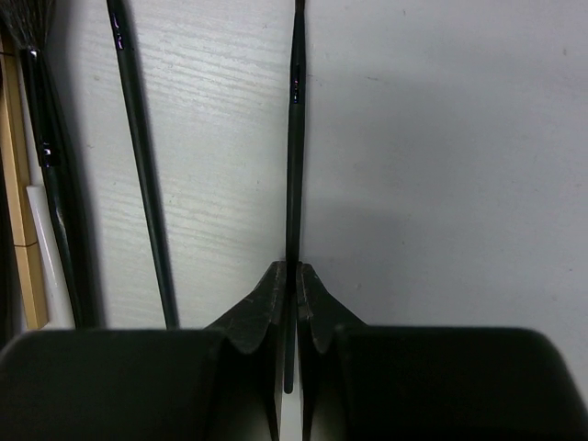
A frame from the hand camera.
The depth of the bristled brush at (46, 138) is 13.0 centimeters.
The straight-line distance between point (480, 322) and the slim black brush at (296, 138) is 11.2 centimeters.
The distance from the bristled brush at (46, 138) to point (222, 297) is 9.0 centimeters.
The straight-line distance between point (529, 83) and the thin wooden stick at (14, 183) is 19.6 centimeters.
The photo places the slim black brush at (296, 138) at a depth of 13.5 centimeters.
Looking through the camera, the thin wooden stick at (14, 183) is about 13.8 centimeters away.
